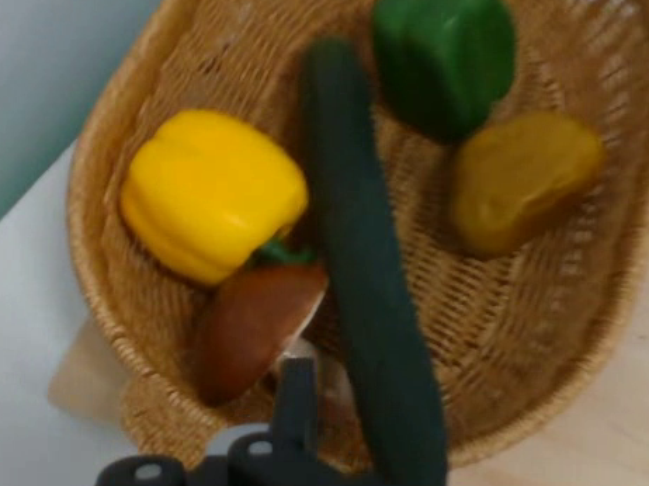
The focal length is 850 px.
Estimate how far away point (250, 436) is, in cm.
14.3
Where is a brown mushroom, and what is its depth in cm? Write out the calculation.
Position in the image: (252, 325)
Endpoints: (195, 384), (299, 266)
Apparent size = √((299 - 195)² + (384 - 266)²) = 157 px
True size ≈ 7.0 cm
Depth = focal length · true size / apparent size = 850 · 7.0 / 157 = 37.9 cm
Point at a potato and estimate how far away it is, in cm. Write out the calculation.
Position in the image: (523, 176)
Endpoints: (449, 221), (591, 128)
Apparent size = √((591 - 449)² + (221 - 128)²) = 170 px
True size ≈ 8.9 cm
Depth = focal length · true size / apparent size = 850 · 8.9 / 170 = 44.5 cm
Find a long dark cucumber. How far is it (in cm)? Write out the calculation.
Position in the image: (371, 284)
Endpoints: (332, 289), (402, 273)
Apparent size = √((402 - 332)² + (289 - 273)²) = 72 px
True size ≈ 3.2 cm
Depth = focal length · true size / apparent size = 850 · 3.2 / 72 = 37.8 cm
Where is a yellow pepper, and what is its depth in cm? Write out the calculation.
Position in the image: (207, 191)
Endpoints: (151, 251), (266, 136)
Apparent size = √((266 - 151)² + (251 - 136)²) = 163 px
True size ≈ 7.8 cm
Depth = focal length · true size / apparent size = 850 · 7.8 / 163 = 40.7 cm
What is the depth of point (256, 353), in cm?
36.0
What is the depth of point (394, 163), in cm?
48.2
